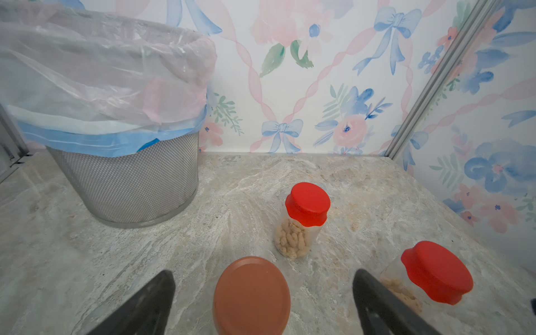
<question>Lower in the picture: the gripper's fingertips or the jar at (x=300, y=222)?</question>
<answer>the gripper's fingertips</answer>
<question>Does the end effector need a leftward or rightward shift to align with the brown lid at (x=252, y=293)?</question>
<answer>left</answer>
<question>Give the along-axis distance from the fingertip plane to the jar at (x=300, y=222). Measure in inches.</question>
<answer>about 6.4 in</answer>
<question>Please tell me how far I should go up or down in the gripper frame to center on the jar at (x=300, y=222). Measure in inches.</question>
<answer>4.4 in down</answer>
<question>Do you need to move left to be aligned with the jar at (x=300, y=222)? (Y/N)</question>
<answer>N</answer>
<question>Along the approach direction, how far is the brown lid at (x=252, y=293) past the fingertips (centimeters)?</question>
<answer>about 6.1 cm</answer>
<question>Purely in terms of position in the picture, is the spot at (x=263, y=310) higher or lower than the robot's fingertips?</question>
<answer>lower</answer>
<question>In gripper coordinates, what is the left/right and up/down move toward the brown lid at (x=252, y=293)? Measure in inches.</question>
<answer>0.5 in left / 4.4 in down</answer>
